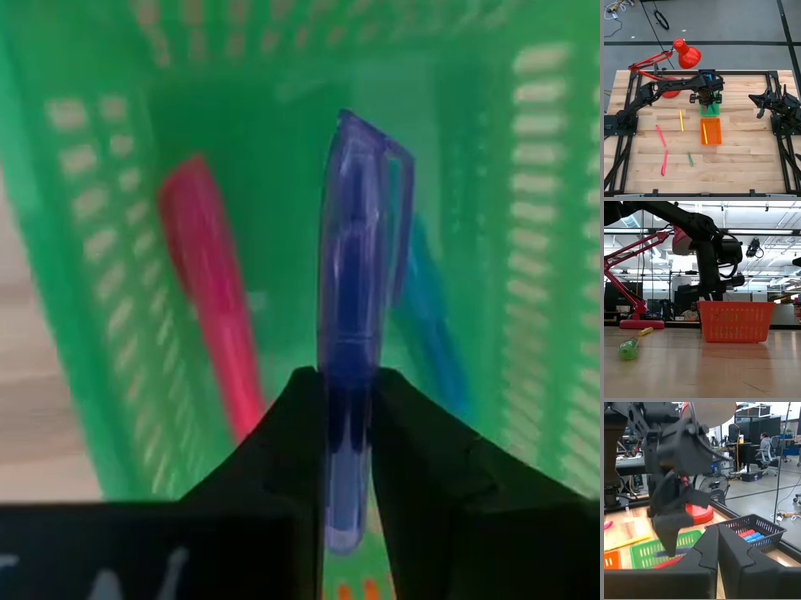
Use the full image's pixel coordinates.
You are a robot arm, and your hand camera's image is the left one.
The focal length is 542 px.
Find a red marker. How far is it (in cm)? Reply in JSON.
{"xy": [215, 284], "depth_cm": 13.5}
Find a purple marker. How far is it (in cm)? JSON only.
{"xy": [356, 317], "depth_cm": 10.0}
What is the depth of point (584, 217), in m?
0.119
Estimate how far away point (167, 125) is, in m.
0.128
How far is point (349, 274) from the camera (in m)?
0.099
